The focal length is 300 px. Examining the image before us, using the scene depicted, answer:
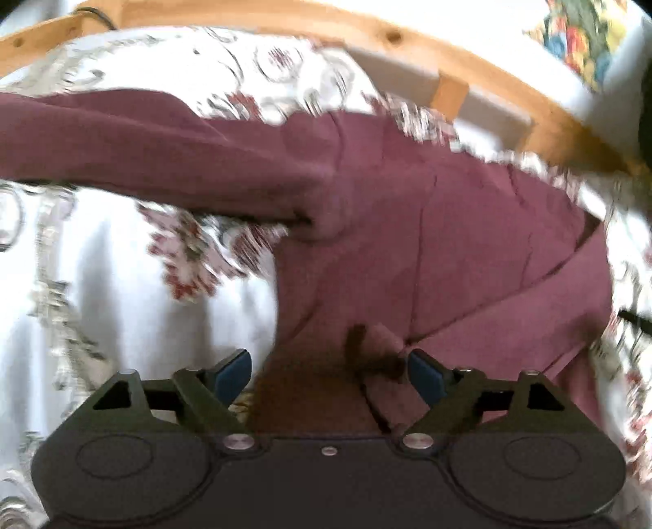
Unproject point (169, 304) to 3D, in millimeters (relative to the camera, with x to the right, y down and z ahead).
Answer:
(-71, 10, 122)

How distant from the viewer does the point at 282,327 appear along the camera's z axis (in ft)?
0.559

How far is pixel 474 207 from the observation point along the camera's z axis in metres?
0.266

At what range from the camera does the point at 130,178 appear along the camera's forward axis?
0.410 ft

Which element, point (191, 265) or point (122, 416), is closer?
point (122, 416)

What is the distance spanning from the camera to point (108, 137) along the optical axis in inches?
4.46

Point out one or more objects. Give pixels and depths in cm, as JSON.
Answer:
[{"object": "wooden bed rail", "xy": [447, 48], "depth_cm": 28.8}, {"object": "maroon long-sleeved garment", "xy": [407, 227], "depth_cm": 23.1}]

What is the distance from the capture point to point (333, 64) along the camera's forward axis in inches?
10.65

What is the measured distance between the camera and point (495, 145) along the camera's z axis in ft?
1.356

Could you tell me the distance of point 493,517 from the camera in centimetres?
3.4

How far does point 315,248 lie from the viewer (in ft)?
0.651

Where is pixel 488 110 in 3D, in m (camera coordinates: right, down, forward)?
(0.245, -0.263, 0.368)

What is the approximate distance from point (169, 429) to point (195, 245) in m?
0.102

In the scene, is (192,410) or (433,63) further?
(433,63)

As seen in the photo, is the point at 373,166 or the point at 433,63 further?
the point at 433,63

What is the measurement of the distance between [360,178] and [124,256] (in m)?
0.182

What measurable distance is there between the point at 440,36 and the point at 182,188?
369 millimetres

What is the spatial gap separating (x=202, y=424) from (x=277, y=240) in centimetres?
14.1
